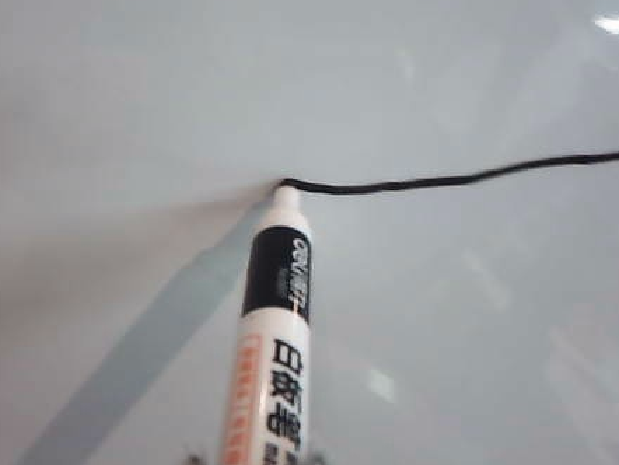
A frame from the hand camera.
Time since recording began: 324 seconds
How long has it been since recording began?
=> It has been 324 seconds since recording began.
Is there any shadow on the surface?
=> Yes, there is a shadow on the surface.
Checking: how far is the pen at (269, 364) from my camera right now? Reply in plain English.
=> From where the picture was taken, the pen at (269, 364) is about 0.103 m away.
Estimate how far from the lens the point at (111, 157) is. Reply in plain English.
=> The estimated depth of the point at (111, 157) from the camera is 0.188 m.
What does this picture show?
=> A white marker with a black band is touching the end of a black line on a pale, shiny surface.
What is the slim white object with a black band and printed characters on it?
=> It is a marker pen.
